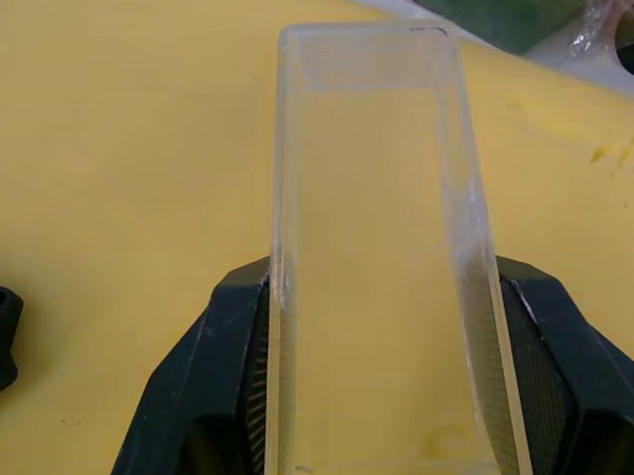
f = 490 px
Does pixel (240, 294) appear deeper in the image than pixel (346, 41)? No.
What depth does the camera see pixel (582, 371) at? About 0.063 m.
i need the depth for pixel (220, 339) About 0.068 m.
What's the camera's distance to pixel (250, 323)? About 0.071 m.
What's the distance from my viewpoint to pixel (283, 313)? About 0.080 m.
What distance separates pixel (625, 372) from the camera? About 0.063 m.
